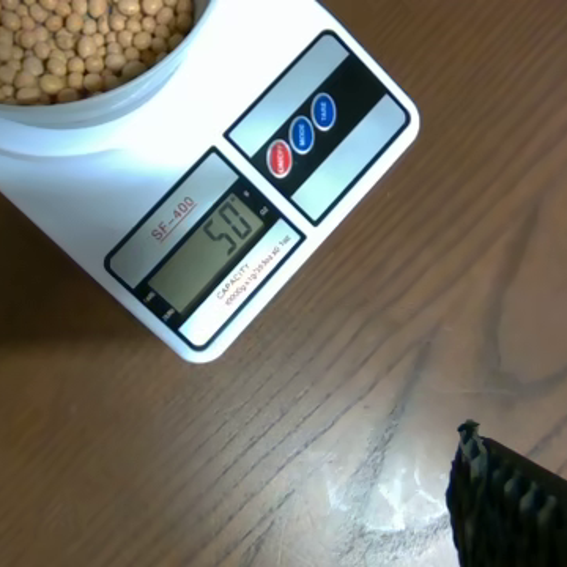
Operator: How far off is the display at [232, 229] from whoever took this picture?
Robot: 0.214 meters
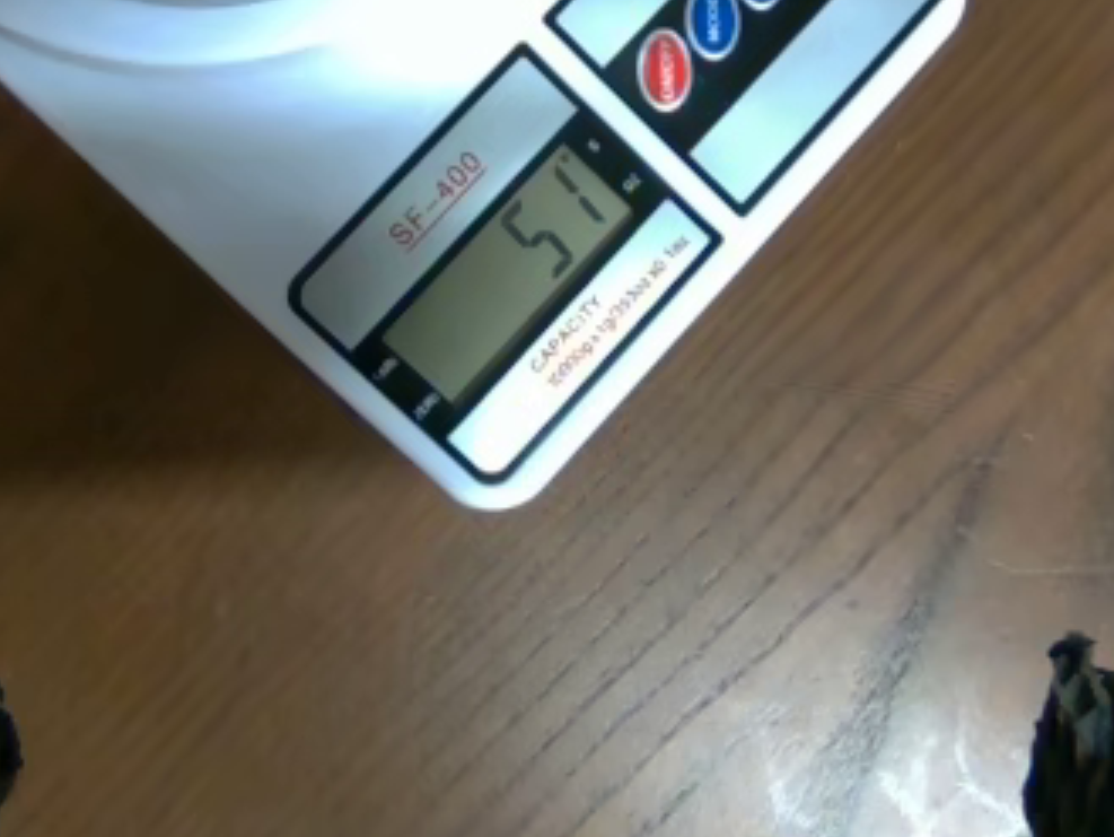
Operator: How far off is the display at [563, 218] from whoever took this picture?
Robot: 0.214 meters
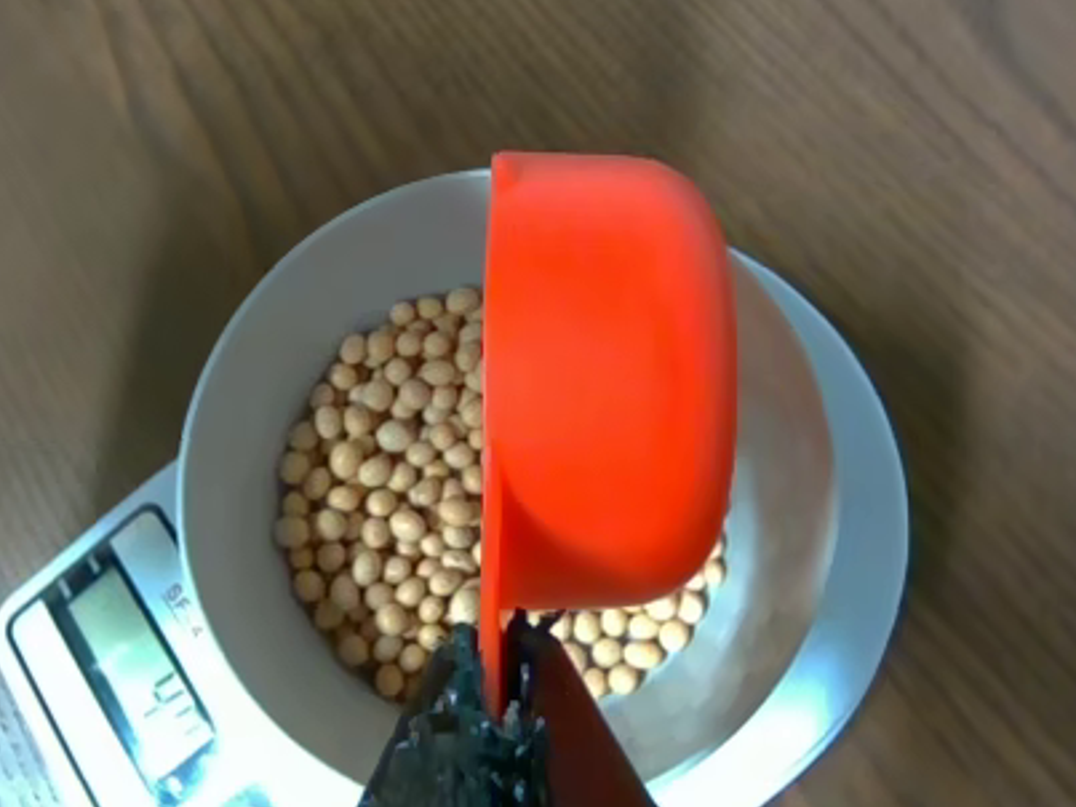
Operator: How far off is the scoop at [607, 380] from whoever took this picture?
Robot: 0.090 meters
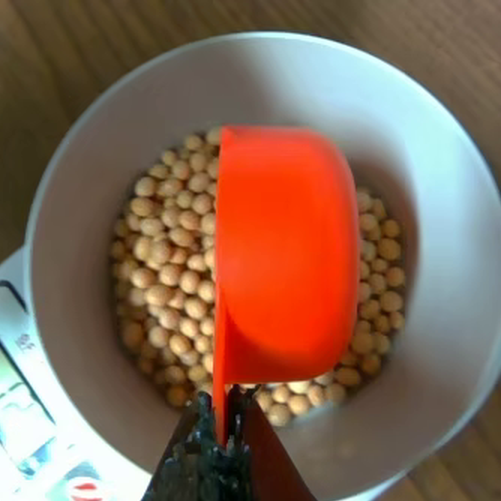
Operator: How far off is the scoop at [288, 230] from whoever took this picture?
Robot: 0.092 meters
